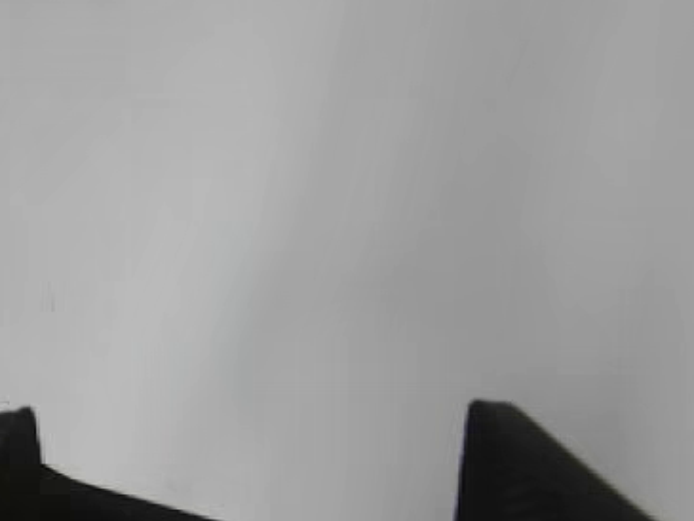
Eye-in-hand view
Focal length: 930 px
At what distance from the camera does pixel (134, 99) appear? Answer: Close to 0.329 metres.
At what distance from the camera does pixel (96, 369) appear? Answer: Close to 0.306 metres.
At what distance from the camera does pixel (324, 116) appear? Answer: Close to 0.334 metres.
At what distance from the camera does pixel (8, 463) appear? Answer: Close to 0.100 metres.
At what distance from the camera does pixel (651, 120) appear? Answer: Close to 0.343 metres.
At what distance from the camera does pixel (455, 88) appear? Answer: Close to 0.340 metres.
